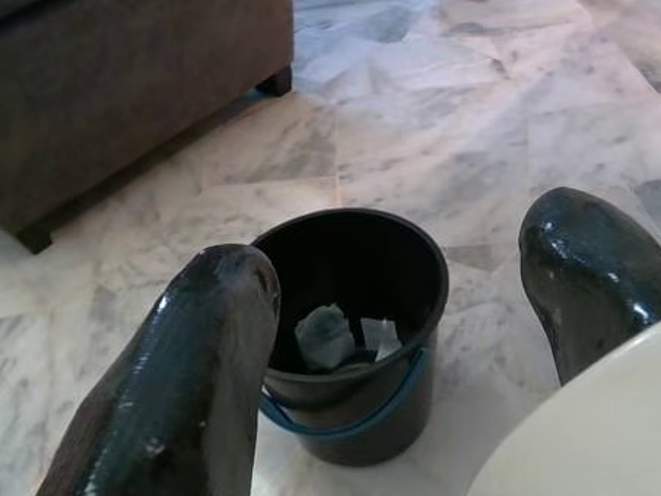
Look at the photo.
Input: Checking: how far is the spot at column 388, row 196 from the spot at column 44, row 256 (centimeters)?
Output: 74.7 cm
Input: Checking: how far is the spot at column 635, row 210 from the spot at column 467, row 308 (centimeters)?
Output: 38.9 cm
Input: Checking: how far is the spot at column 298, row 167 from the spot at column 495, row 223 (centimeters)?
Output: 47.6 cm
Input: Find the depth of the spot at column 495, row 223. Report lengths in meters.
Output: 1.120 m
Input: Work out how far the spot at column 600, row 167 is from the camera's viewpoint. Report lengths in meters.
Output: 1.190 m
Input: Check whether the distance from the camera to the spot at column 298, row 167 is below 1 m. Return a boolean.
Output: false
